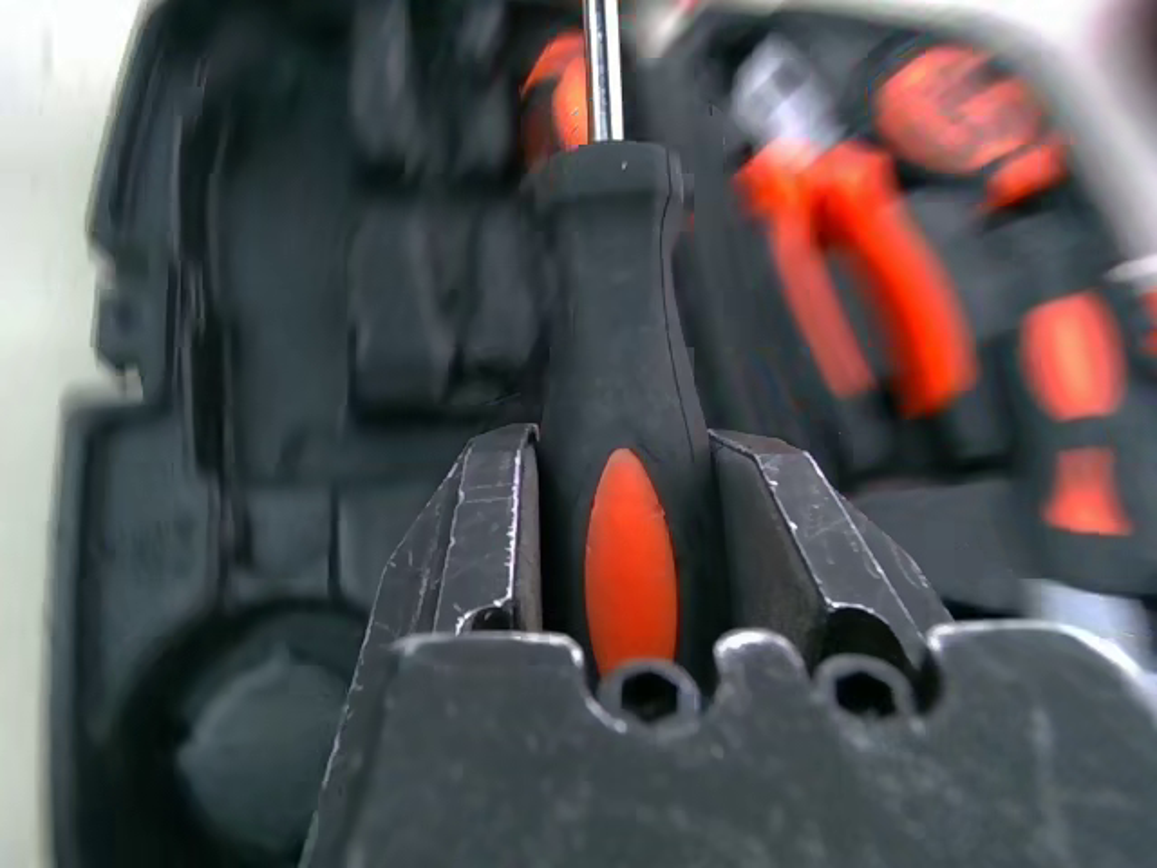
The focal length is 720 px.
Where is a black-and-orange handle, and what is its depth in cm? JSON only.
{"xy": [624, 452], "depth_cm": 8.5}
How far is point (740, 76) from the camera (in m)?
0.218
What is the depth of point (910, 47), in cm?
23.8
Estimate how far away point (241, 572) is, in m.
0.140
